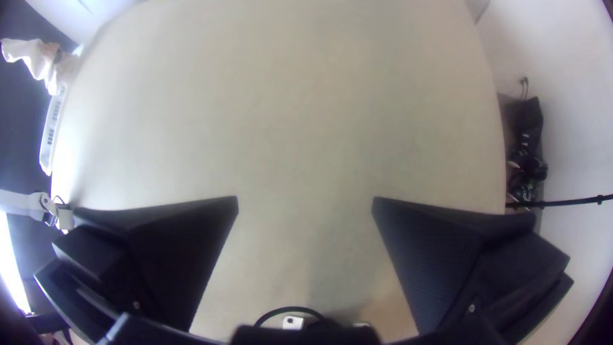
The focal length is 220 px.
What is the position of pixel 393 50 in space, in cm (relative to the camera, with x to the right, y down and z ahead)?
(13.0, -14.4, 29.0)

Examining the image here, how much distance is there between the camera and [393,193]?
249 millimetres

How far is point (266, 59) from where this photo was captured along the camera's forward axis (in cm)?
30.8

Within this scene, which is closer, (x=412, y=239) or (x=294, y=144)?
(x=412, y=239)

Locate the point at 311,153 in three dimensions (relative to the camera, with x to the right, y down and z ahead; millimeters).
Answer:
(5, 9, 271)

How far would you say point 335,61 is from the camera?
295 mm

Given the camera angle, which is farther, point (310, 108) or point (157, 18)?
point (157, 18)

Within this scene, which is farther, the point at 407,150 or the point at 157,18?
the point at 157,18

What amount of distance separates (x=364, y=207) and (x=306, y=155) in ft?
0.314

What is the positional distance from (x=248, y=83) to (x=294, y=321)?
0.340m

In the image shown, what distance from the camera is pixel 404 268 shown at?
0.074 meters

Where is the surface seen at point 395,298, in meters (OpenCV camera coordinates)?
(0.115, 0.198, 0.218)

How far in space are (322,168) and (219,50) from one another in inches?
10.16

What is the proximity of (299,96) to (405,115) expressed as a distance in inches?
5.66

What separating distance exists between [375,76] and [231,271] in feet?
1.091

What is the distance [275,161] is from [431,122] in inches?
8.45

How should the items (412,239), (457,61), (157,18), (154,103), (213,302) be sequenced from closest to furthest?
(412,239), (213,302), (457,61), (154,103), (157,18)

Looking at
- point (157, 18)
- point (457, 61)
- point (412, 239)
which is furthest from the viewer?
point (157, 18)

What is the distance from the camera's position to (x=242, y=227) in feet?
0.851

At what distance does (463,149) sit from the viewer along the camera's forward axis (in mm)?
248

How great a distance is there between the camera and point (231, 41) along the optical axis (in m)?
0.326

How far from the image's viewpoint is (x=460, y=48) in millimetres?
281

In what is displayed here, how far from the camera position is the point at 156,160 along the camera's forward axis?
0.294 metres
